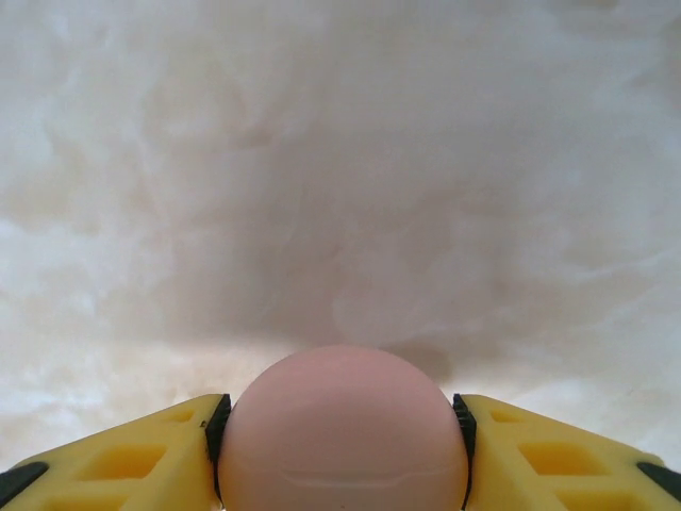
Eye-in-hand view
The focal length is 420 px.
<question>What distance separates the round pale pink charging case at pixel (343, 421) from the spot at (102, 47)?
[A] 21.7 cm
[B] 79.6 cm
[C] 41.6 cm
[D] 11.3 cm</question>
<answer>D</answer>
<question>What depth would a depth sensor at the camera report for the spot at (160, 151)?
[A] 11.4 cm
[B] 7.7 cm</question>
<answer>A</answer>
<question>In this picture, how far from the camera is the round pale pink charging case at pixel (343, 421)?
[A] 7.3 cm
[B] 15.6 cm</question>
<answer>A</answer>
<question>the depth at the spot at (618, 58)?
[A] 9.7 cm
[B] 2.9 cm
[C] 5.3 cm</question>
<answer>A</answer>
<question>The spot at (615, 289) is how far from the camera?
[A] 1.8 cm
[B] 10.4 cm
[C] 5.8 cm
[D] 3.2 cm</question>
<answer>B</answer>
